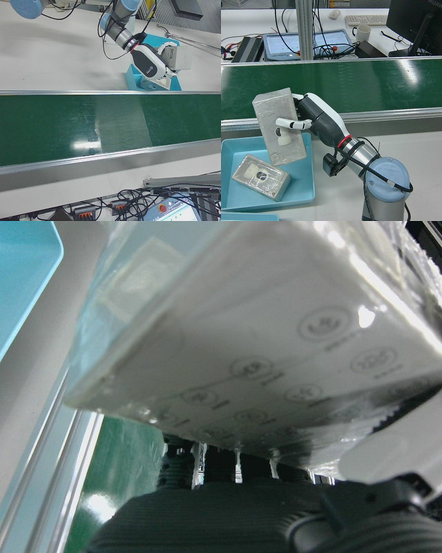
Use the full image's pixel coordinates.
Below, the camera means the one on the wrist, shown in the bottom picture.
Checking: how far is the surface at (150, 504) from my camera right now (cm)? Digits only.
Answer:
8.5
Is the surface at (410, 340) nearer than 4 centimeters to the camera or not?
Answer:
Nope.
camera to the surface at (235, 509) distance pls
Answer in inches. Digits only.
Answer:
3.3
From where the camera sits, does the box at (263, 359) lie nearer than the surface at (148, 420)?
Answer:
Yep.
